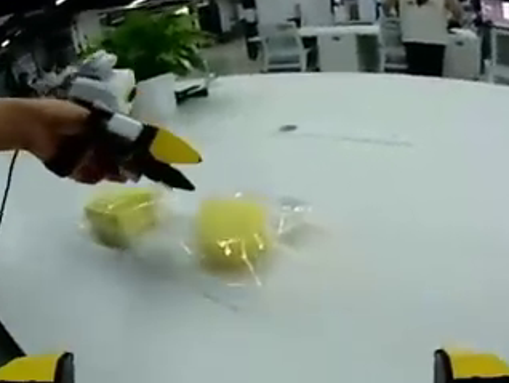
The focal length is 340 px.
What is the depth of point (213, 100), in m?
1.01
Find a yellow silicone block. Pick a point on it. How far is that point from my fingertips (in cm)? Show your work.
Where the fingertips would meet: at (280, 346), depth ≈ 12.8 cm
Yellow silicone block: at (234, 233), depth ≈ 33.8 cm
Forward = object depth − fingertip depth = 33.8 − 12.8 = 21.0 cm
Right of the fingertips ≈ -2.9 cm
Down from the fingertips ≈ -3.0 cm
Straight-line distance = √(forward² + right² + down²) = √(21.0² + (-2.9)² + (-3.0)²) = 21.4 cm
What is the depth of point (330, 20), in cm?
484.5
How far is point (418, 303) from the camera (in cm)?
26.2
